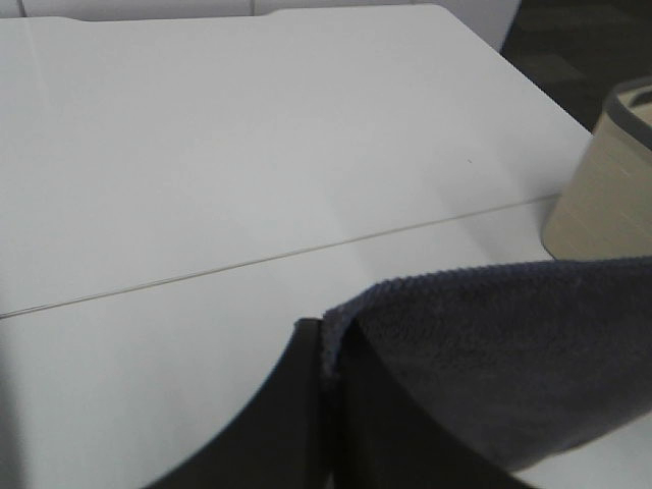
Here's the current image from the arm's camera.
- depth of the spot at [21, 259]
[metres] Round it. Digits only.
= 0.54
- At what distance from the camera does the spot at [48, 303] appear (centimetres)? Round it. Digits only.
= 51
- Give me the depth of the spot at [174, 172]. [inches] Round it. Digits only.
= 26
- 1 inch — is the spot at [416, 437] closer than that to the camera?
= no
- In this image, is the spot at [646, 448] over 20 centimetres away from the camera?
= yes
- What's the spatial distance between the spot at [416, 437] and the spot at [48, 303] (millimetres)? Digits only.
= 523
